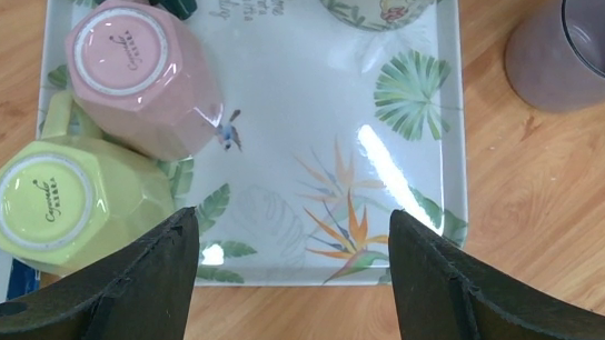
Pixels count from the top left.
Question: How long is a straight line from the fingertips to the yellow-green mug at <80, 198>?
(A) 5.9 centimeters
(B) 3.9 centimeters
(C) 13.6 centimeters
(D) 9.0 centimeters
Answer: (C)

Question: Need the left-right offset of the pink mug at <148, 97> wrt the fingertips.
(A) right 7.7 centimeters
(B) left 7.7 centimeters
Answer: (B)

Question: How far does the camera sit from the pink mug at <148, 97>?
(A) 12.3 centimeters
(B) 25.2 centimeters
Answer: (B)

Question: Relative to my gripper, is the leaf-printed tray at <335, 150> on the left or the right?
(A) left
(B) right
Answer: (B)

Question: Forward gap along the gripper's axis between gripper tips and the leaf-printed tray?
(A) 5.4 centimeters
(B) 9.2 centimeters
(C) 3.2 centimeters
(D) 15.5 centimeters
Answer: (D)

